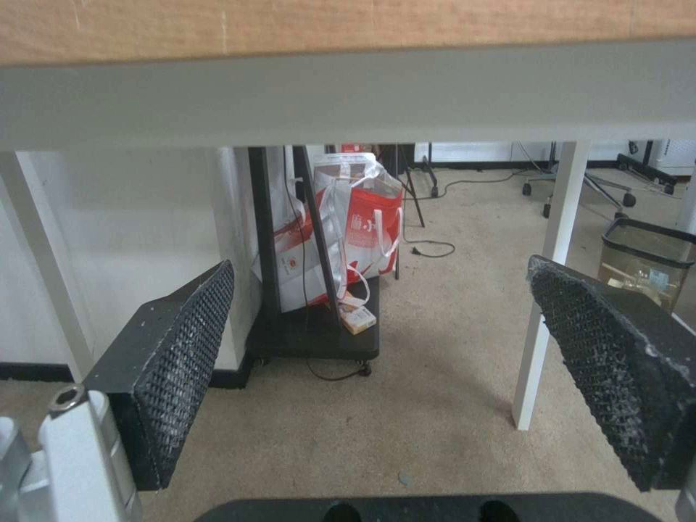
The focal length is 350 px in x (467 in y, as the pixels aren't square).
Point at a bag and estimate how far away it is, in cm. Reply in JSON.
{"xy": [368, 196], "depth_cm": 116.9}
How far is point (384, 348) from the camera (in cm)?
118.5
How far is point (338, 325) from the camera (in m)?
1.100
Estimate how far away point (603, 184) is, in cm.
231.8
